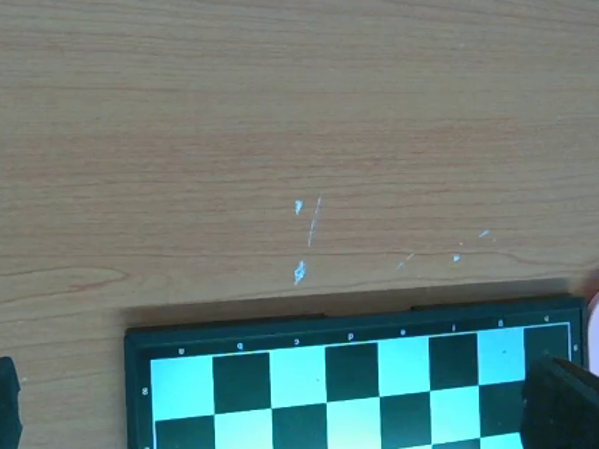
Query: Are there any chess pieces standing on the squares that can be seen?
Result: No, the squares in view are empty.
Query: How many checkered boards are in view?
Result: Just one.
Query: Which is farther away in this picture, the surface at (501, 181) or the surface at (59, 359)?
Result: The surface at (501, 181).
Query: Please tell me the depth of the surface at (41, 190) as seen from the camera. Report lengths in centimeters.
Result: 28.6cm.
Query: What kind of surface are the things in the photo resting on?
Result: They are resting on a light brown surface with a wood grain.
